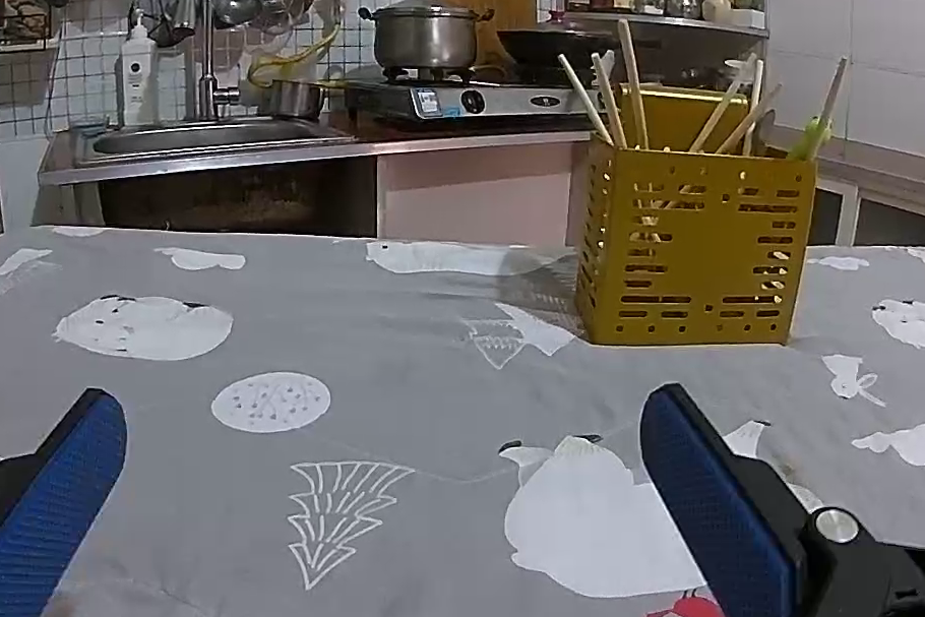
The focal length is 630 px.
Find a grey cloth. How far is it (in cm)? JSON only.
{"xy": [340, 589], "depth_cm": 19.5}
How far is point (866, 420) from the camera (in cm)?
26.5
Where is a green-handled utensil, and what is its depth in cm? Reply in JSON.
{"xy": [814, 133], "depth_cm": 33.7}
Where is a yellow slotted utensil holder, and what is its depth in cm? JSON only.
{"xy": [697, 255], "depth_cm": 36.7}
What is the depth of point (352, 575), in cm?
20.2
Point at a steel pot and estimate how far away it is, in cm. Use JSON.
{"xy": [431, 40], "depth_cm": 138.7}
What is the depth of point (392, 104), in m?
1.338
